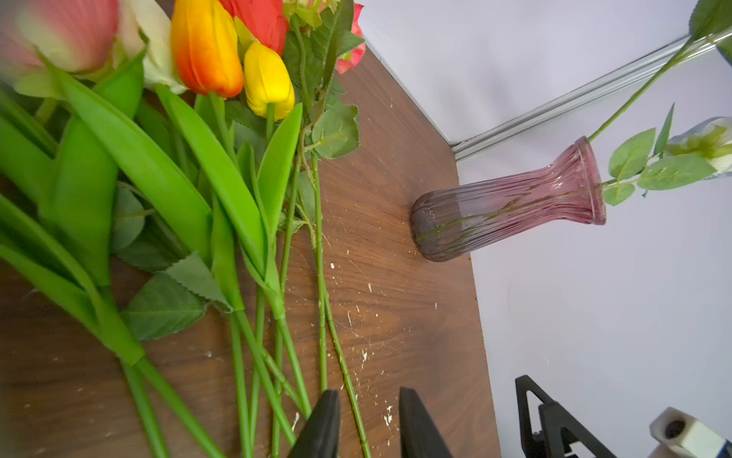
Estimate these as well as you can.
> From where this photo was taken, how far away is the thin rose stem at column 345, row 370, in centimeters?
around 23.1 cm
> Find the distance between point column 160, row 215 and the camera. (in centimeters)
around 12.8 cm
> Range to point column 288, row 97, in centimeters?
around 18.3 cm
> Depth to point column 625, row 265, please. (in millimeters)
around 494 mm
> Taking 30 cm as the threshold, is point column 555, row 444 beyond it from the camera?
no
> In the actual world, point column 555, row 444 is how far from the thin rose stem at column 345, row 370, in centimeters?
around 17.1 cm
